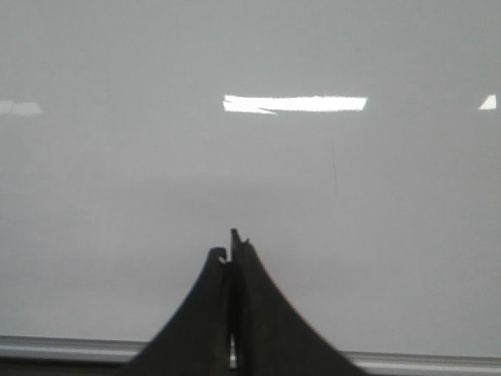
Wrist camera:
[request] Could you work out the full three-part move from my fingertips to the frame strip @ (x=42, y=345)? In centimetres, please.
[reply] 16.7 cm to the left, then 21.2 cm down, then 19.5 cm forward.
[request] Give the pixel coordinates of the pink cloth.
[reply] I don't see a pink cloth.
